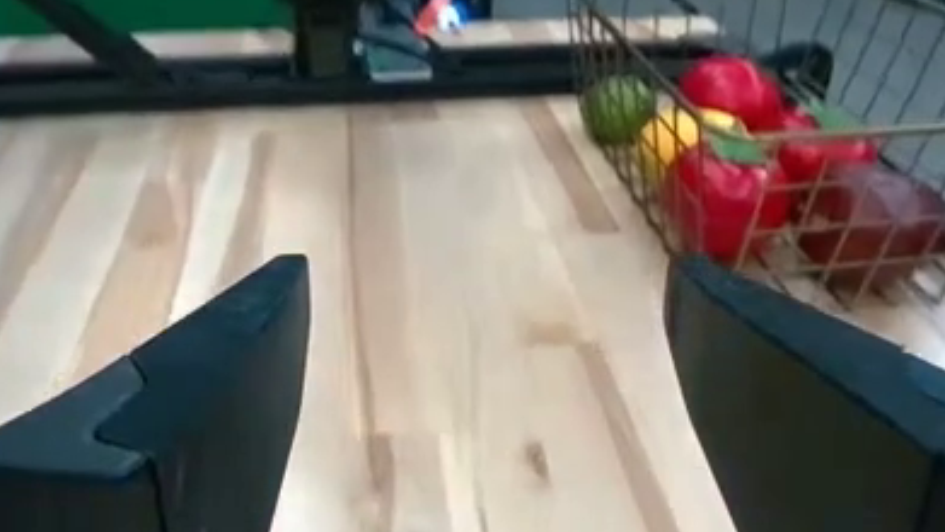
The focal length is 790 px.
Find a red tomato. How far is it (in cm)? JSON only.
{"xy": [723, 83], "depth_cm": 53.7}
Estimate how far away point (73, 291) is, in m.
0.433
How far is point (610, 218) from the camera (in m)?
0.500
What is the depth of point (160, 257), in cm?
46.1
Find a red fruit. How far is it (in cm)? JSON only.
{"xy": [876, 228], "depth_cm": 40.2}
